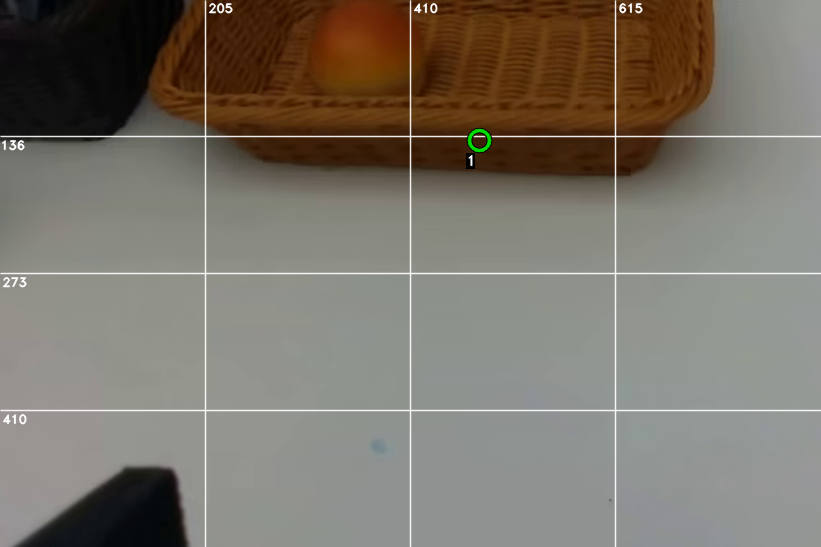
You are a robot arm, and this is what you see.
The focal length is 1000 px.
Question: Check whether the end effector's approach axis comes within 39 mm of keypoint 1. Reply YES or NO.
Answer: NO

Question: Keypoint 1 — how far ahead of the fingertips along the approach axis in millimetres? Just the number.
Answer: 421

